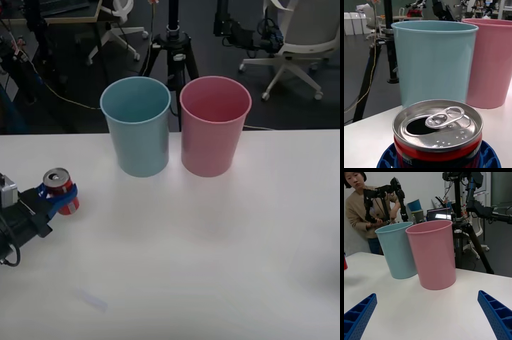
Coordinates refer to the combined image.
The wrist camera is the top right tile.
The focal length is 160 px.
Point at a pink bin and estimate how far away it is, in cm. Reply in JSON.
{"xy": [495, 61], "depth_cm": 37.8}
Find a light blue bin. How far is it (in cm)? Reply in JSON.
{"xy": [434, 63], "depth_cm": 25.9}
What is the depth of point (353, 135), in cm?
34.2
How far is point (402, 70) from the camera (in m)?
0.287
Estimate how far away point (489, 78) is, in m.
0.403
